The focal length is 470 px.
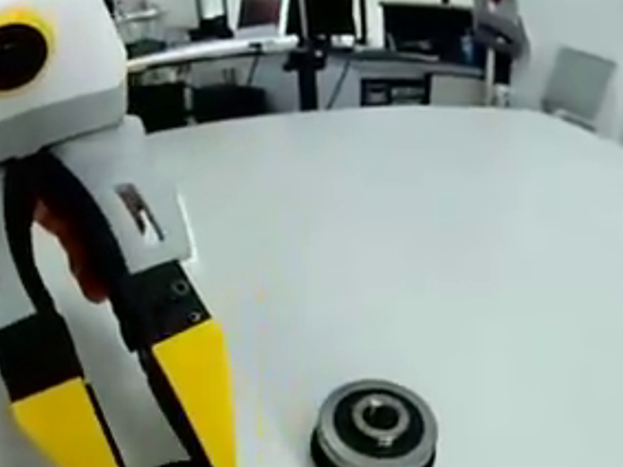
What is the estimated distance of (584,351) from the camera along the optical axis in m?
0.219

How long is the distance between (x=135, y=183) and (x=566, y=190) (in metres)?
0.486

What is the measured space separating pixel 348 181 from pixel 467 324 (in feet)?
0.698

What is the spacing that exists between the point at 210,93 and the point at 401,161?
2.464m

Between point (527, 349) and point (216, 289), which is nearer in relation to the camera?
point (527, 349)

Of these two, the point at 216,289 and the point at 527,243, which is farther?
the point at 527,243

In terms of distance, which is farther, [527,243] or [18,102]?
[527,243]

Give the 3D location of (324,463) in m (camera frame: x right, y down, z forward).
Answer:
(0.007, 0.073, 0.137)

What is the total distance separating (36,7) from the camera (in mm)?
103

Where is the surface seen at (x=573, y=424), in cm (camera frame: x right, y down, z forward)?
(12.2, 7.3, 17.2)

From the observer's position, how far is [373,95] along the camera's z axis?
87.27 inches

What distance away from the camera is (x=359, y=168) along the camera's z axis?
45.5 cm

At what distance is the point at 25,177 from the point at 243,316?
4.92 inches

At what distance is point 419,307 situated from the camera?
243 millimetres

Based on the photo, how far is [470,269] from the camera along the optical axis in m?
0.285

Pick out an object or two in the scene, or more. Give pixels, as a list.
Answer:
- dark outer ring (329, 441)

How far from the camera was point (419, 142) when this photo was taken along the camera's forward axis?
58.4 centimetres

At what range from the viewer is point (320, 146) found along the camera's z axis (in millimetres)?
529
